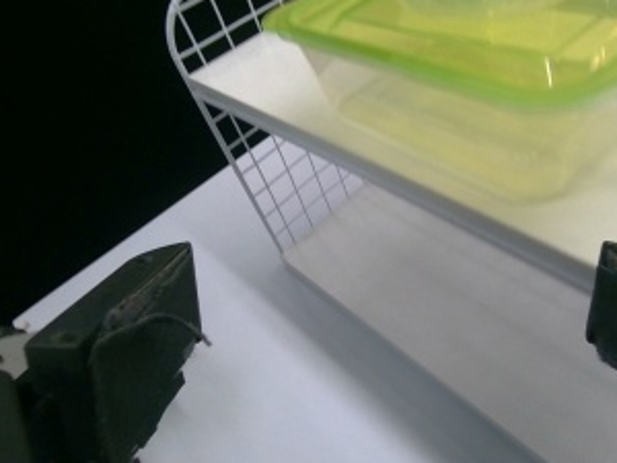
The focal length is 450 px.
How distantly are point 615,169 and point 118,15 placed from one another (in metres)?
1.029

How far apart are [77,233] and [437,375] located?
1001 millimetres

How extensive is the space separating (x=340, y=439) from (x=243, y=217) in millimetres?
278

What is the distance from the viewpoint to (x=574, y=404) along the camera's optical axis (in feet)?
0.858

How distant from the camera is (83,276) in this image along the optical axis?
0.535 metres

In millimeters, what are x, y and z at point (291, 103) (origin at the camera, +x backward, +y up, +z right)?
(-246, 69, -9)

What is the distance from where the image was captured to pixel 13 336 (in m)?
0.290

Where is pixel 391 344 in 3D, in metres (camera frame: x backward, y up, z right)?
(-0.334, -0.086, 0.064)

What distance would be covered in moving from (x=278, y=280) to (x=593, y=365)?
27.1 centimetres

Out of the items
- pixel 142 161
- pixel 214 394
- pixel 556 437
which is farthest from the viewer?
pixel 142 161

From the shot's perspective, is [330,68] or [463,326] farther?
[463,326]

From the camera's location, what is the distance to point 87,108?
0.983 meters

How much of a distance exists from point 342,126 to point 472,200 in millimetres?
83

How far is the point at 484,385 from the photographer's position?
28.8 centimetres

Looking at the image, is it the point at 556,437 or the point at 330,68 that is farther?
the point at 556,437

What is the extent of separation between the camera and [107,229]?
3.680ft

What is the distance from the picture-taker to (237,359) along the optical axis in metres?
0.390

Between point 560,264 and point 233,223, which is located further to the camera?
point 233,223

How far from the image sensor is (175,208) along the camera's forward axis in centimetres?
56.8

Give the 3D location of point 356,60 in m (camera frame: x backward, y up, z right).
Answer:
(-0.160, 0.061, 0.018)

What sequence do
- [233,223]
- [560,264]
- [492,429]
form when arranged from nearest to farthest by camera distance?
1. [560,264]
2. [492,429]
3. [233,223]

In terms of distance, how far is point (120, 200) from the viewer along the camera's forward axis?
1.122 m
